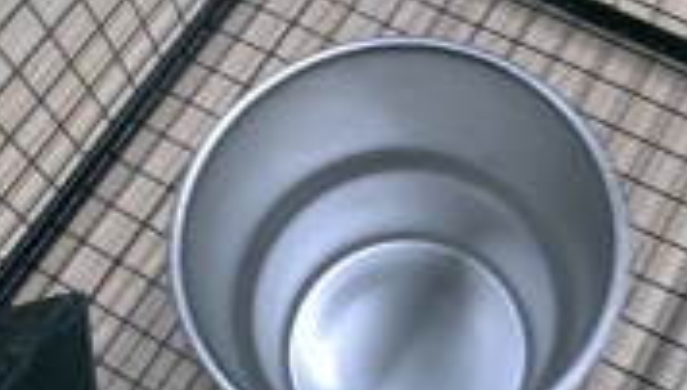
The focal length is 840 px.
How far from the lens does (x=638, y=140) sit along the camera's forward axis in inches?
9.71

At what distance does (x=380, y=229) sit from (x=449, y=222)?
0.76 inches

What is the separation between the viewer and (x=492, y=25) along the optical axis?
0.879 ft

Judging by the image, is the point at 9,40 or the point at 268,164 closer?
the point at 268,164

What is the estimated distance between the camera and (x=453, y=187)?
0.203 metres

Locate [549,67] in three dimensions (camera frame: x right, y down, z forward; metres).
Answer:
(0.064, -0.039, 0.260)

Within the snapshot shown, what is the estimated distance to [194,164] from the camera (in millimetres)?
149

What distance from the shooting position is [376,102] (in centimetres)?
17.5

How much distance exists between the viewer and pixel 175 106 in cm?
26.5

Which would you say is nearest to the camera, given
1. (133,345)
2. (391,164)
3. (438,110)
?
(438,110)

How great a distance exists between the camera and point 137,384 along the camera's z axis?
0.229 m

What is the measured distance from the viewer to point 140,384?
0.229 meters

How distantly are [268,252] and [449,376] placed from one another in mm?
65

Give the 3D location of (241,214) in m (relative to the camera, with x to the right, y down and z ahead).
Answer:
(-0.020, 0.004, 0.172)

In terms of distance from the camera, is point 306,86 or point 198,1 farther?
point 198,1

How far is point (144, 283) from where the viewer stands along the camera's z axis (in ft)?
0.792

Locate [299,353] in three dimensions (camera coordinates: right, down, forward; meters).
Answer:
(-0.012, 0.043, 0.224)

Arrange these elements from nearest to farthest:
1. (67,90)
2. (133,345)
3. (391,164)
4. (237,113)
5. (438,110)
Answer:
(237,113)
(438,110)
(391,164)
(133,345)
(67,90)

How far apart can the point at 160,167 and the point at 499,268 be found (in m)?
0.106

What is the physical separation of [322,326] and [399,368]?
0.024 m

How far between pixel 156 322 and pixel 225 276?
0.075m

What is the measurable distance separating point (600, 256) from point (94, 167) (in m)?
0.161

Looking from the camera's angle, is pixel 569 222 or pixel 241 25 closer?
pixel 569 222
